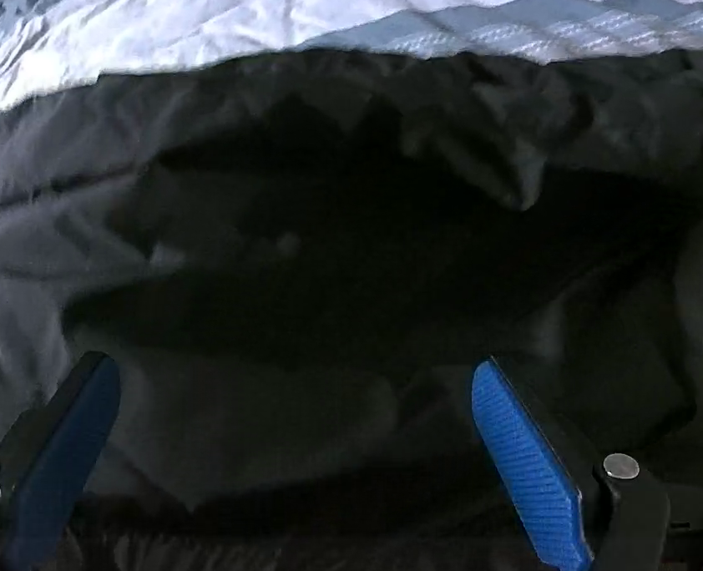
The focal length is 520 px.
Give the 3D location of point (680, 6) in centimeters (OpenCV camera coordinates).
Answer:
(32.4, -24.8, 36.3)

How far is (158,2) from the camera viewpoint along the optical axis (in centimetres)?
56.5

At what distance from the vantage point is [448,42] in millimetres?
404

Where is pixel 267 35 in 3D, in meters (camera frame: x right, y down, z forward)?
(-0.083, -0.254, 0.477)

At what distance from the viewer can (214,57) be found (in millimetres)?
481

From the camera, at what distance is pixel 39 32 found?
63.1 centimetres

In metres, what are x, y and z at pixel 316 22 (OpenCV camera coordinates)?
(-0.032, -0.261, 0.465)

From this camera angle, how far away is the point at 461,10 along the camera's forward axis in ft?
1.38

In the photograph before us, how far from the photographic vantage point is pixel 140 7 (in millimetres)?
572

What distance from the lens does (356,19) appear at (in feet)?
1.48

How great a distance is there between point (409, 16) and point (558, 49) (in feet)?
0.47

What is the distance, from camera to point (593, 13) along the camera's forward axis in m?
0.38

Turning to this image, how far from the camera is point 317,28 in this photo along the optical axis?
1.515 feet
